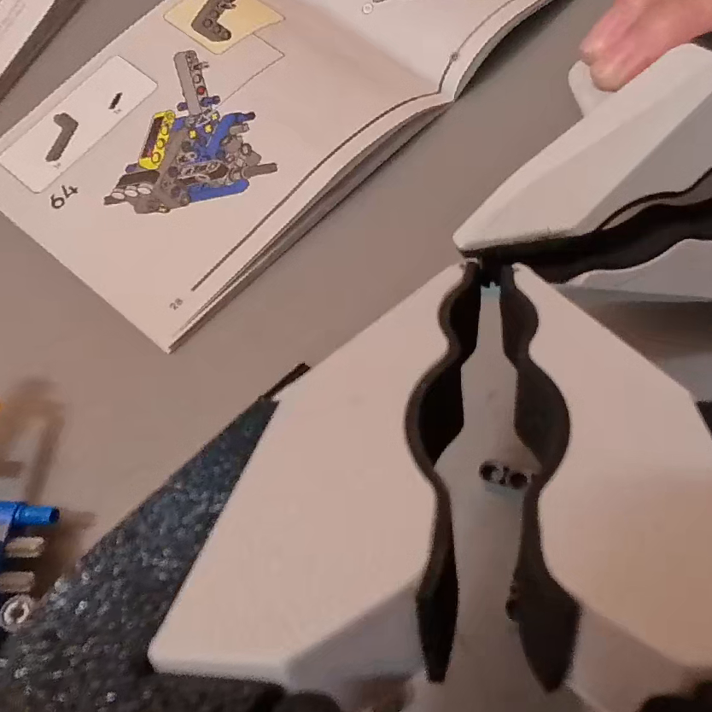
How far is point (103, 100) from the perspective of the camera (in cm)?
26.1

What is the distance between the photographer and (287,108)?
0.244 meters

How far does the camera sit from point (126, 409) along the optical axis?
8.55 inches

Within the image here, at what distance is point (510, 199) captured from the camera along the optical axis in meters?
0.142

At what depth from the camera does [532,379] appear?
0.327 feet

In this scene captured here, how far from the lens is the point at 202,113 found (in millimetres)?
250

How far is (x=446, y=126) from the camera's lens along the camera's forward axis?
25.0 cm

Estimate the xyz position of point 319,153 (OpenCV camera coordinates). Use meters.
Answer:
(-0.009, -0.068, 0.235)

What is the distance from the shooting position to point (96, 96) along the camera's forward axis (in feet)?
0.860

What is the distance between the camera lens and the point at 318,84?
0.816 feet
